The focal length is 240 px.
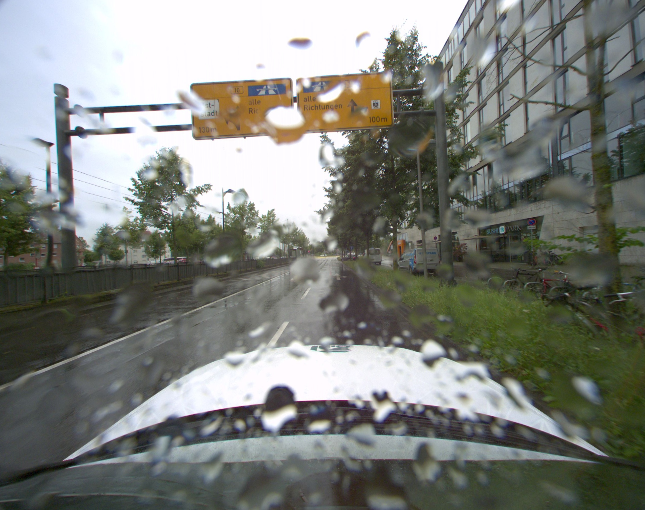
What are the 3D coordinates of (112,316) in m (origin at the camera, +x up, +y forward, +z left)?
(-2.15, 8.37, 7.43)

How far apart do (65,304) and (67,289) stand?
17.9 inches

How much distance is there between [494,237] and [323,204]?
662 inches

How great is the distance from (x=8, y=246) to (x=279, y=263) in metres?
27.7

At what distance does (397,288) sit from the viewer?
8.04m

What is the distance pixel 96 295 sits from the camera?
787cm

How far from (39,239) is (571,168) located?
39818 millimetres

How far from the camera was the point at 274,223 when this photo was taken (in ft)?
109

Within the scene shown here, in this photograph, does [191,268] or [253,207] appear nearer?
[191,268]

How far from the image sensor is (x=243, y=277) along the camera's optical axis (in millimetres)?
18831

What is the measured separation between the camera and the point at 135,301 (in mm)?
8724

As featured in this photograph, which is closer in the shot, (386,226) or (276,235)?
(386,226)

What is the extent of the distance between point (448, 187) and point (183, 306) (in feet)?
43.6

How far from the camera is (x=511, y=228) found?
2203cm

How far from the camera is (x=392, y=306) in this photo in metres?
7.51

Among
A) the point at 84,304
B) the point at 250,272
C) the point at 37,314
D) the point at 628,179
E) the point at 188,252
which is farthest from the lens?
the point at 188,252

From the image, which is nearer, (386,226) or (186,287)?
(186,287)

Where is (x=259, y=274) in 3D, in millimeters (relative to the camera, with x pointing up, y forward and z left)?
(-1784, 20613, 5780)

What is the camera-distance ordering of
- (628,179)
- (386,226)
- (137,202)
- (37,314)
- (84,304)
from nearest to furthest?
(37,314)
(84,304)
(137,202)
(628,179)
(386,226)

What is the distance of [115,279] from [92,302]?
4.30 feet

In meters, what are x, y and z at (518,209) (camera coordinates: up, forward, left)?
(3.74, 20.89, -16.61)

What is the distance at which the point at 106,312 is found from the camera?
8148 millimetres

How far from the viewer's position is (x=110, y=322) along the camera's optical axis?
838 centimetres
